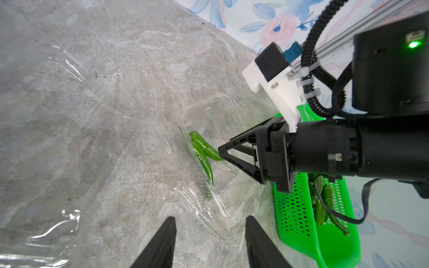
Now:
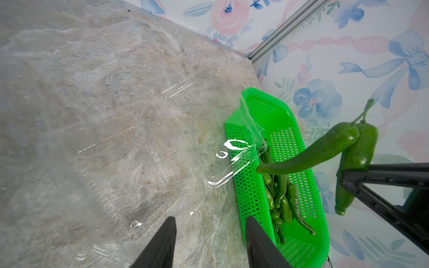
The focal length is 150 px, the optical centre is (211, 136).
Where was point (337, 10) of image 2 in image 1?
hidden
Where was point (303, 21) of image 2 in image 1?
[344, 44]
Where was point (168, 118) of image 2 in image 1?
[225, 110]
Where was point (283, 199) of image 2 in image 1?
[318, 198]
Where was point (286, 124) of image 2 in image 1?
hidden
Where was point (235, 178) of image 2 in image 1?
hidden
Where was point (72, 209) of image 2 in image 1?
[165, 159]
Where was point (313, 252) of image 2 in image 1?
[344, 256]
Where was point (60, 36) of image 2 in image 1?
[164, 37]
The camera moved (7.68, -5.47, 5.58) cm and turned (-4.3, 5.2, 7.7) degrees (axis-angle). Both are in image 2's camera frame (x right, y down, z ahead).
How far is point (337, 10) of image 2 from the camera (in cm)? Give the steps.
In image 1: hidden, so can't triangulate
Depth ≈ 47.3 cm
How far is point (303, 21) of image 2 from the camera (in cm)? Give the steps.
In image 1: (344, 44)
Lens distortion: small, but non-square pixels can throw off triangulation
Depth ≈ 53.2 cm
